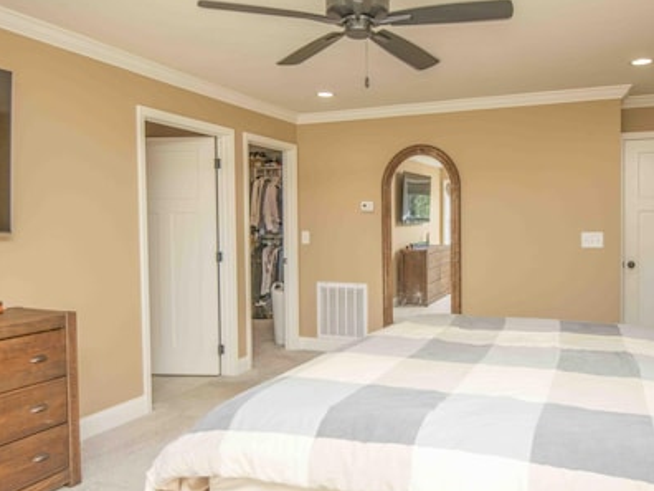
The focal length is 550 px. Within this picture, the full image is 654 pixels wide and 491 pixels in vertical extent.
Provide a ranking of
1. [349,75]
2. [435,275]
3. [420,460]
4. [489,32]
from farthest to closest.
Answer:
[435,275], [349,75], [489,32], [420,460]

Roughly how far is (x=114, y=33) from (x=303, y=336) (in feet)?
11.1

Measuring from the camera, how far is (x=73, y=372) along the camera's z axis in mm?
2730

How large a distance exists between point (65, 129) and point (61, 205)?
1.44 feet

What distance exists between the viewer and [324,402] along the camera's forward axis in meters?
1.58

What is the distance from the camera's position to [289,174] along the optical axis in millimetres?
5675

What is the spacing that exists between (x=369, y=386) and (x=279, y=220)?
16.9ft

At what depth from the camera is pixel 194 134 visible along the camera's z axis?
5030 millimetres

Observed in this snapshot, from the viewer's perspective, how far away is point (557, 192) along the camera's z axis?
4.69 metres

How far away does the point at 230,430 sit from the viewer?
154cm

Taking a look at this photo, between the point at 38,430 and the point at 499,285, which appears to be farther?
the point at 499,285

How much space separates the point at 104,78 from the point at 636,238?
4.48 meters

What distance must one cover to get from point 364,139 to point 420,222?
0.97 meters

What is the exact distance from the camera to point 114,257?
3.60 meters

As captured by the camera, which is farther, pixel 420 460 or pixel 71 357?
pixel 71 357

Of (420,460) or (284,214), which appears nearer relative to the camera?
(420,460)

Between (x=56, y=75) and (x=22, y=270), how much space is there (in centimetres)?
113

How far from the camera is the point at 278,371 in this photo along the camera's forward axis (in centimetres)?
487

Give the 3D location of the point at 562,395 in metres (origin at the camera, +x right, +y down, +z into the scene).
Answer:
(0.72, 0.46, 1.63)

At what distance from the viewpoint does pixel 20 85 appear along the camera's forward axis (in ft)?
9.96

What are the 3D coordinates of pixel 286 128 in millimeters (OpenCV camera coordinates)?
(-392, -1144, 5497)

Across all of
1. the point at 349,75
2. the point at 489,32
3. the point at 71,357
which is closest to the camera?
the point at 71,357

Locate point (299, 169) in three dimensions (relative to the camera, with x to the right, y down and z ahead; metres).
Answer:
(-0.27, -0.77, 5.68)
